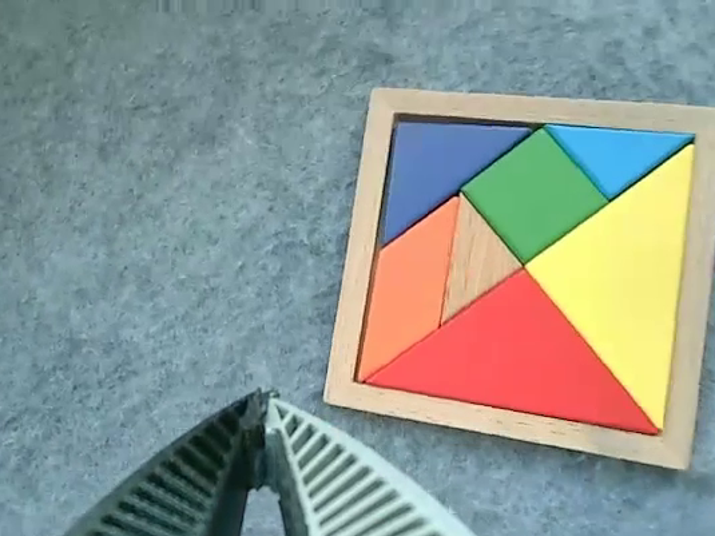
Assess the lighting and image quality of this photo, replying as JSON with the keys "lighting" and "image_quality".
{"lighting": "bright enough to see everything clearly, without harsh shadows", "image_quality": "slightly soft and low in resolution, but shapes and colours are clear"}
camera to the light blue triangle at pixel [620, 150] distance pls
roughly 0.206 meters
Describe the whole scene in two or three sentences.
A square wooden tray holding a completed tangram puzzle lies on a mottled grey-blue, felt-like surface. Its seven pieces are dark blue, light blue, green, orange, yellow, red and plain wood. The ribbed fingers of a gripper reach in from the bottom edge of the picture.
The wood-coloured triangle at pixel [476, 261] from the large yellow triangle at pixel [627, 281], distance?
roughly 0.048 meters
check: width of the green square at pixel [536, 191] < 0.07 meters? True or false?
true
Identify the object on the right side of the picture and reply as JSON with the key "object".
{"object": "tangram puzzle in a square wooden tray"}
